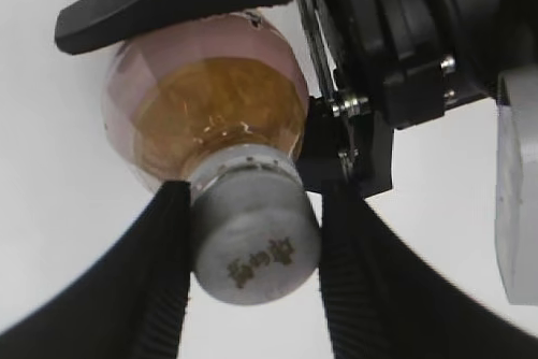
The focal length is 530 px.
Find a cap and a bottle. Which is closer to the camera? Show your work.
Cap: at (255, 227), depth: about 10.7 cm
Bottle: at (207, 96), depth: about 13.7 cm
Compare the depths: 10.7 < 13.7
Answer: cap
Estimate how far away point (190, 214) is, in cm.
11.1
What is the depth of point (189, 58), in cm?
14.1
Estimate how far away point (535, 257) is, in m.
0.125
